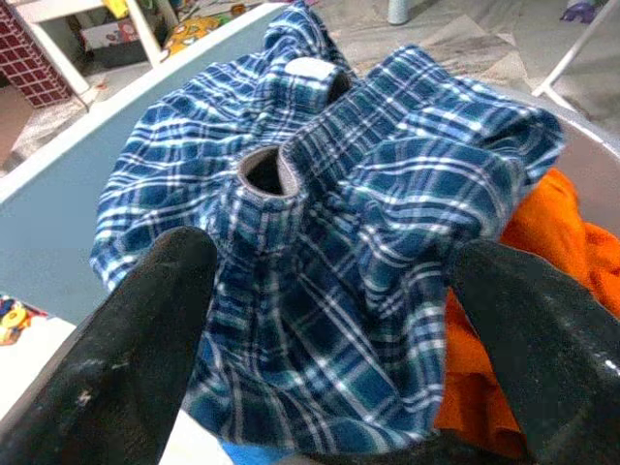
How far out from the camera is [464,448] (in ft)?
0.588

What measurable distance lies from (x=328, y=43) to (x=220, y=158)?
0.458 feet

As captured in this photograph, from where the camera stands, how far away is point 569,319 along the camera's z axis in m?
0.064

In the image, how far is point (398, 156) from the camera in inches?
6.02

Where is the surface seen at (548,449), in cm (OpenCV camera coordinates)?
(4.0, 3.7, 6.7)

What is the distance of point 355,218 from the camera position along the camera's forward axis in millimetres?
147

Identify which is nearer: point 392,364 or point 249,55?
point 392,364

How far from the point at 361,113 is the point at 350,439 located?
0.131 m

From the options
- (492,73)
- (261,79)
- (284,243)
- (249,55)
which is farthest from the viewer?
(492,73)

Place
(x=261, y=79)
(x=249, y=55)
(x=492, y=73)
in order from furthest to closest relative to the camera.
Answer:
(x=492, y=73) > (x=249, y=55) > (x=261, y=79)

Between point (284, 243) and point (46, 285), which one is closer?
point (284, 243)

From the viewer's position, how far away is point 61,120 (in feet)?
4.964

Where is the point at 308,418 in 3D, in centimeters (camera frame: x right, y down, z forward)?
(-0.2, 5.2, 11.0)

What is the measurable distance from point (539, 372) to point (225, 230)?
8.3 cm

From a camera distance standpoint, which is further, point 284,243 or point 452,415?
point 452,415

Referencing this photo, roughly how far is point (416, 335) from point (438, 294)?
0.050 feet

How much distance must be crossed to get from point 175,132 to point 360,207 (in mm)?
112

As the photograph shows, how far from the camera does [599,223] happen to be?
0.274 meters

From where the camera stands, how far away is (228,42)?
14.08 inches

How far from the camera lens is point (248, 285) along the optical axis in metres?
0.121

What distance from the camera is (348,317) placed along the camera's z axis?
128mm

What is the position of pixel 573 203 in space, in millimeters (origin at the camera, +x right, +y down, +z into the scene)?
(148, -16, 224)

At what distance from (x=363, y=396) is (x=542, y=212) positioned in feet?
0.496
